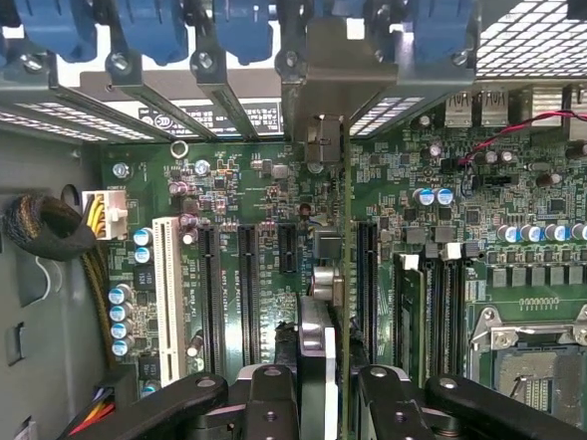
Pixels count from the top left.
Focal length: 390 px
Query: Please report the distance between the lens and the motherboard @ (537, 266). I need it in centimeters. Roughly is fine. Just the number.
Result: 21
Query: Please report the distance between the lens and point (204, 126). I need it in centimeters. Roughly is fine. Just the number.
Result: 16
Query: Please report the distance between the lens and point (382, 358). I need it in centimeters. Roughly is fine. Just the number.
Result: 21
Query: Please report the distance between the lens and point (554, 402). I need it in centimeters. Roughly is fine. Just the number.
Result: 21
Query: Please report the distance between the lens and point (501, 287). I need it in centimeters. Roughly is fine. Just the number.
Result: 21
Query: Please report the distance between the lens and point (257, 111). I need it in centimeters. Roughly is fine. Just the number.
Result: 14
